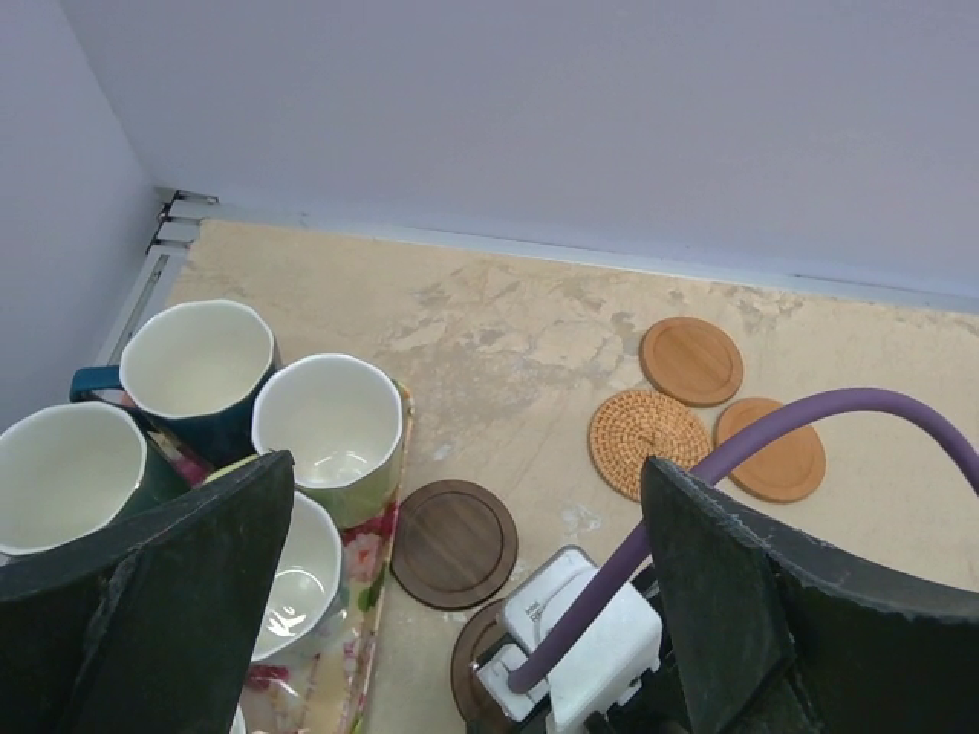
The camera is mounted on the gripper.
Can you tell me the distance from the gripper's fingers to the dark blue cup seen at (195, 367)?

289 millimetres

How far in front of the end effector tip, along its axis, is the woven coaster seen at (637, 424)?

204 millimetres

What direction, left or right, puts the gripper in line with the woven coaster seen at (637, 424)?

right

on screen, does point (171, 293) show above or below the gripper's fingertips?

above

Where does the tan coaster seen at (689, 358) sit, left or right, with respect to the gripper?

right

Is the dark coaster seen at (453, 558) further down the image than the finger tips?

yes

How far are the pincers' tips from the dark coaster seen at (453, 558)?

278 millimetres

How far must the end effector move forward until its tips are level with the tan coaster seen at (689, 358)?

270 millimetres

